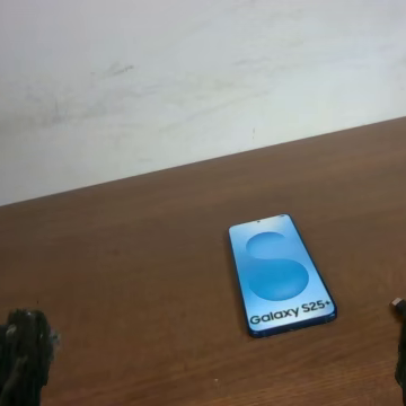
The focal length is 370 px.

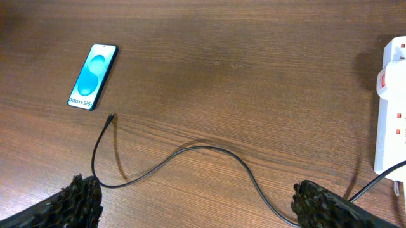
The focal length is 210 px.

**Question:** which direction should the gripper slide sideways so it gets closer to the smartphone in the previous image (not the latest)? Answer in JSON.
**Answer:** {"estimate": "right"}

